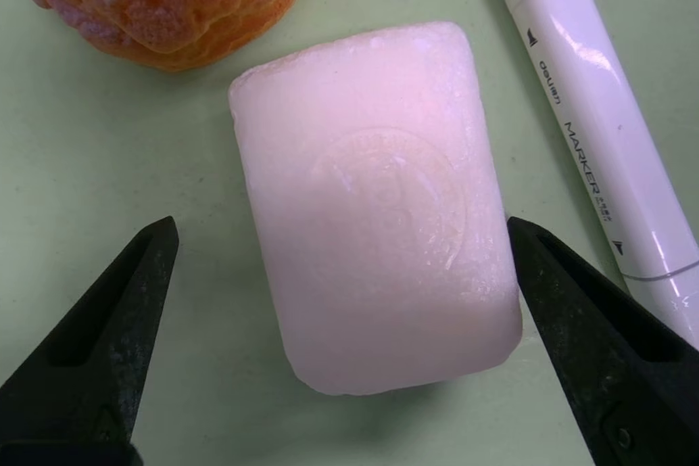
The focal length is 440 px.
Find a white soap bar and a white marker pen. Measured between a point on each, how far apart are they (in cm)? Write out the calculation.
White soap bar: pixel (360, 115), depth: about 10.1 cm
White marker pen: pixel (658, 254), depth: about 11.0 cm
Difference in the image plane: about 8.4 cm
Depth difference = 11.0 - 10.1 = 0.9 cm
Distance = sqrt(difference in the image plane^2 + depth difference^2) = sqrt(8.4^2 + 0.9^2) = 8.4 cm
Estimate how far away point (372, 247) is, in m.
0.10
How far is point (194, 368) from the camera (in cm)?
13.6
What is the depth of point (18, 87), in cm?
13.2
